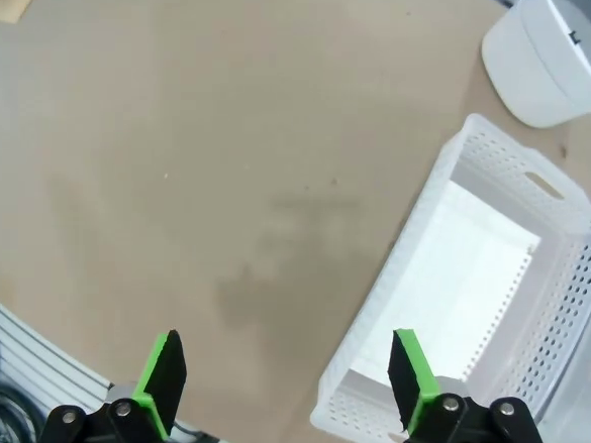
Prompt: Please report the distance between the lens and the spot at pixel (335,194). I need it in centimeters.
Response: roughly 34.1 cm

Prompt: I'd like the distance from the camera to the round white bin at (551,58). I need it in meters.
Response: roughly 0.237 m

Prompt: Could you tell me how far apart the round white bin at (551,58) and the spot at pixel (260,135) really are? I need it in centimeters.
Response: roughly 27.7 cm

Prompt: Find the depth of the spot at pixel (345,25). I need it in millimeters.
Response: roughly 342 mm

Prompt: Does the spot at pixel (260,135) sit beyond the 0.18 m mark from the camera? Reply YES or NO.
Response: YES

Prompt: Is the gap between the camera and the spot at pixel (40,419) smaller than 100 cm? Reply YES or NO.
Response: YES

